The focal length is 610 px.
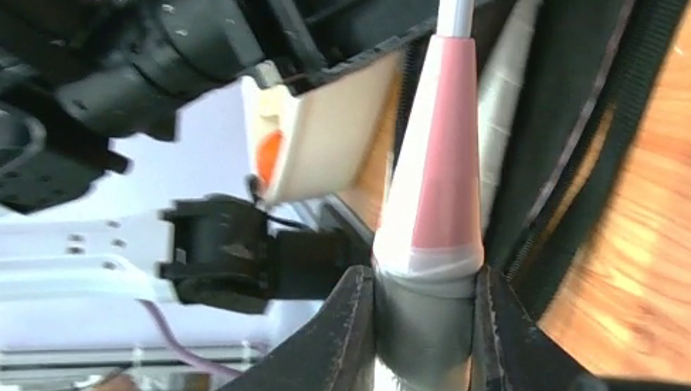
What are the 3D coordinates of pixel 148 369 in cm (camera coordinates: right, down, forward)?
(-27.7, 24.9, 90.2)

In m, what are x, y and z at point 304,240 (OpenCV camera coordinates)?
(-0.033, 0.039, 0.534)

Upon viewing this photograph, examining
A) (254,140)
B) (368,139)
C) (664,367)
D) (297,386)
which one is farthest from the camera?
(254,140)

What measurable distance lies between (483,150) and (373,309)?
0.17m

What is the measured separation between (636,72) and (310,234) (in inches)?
13.98

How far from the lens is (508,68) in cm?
27.2

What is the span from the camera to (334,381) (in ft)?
0.27

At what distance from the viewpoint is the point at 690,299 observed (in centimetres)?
19.3

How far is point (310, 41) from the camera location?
247mm

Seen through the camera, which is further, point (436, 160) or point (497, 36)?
point (497, 36)

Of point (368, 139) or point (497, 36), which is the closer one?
point (497, 36)

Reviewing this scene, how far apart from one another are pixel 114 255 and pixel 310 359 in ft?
1.37

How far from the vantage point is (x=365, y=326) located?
11.3 cm

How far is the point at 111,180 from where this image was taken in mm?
792

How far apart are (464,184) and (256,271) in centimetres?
38.5

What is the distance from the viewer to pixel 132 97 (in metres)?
0.29

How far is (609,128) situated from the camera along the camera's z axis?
236 mm

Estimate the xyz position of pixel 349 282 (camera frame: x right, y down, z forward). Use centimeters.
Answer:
(0.1, 1.8, 12.9)

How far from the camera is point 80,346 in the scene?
87.2cm

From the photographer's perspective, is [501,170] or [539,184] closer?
[539,184]

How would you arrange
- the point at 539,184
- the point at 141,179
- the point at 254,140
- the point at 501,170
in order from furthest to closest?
the point at 141,179, the point at 254,140, the point at 501,170, the point at 539,184

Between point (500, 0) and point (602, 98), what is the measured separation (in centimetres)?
5.9

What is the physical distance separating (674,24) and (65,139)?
0.912 ft
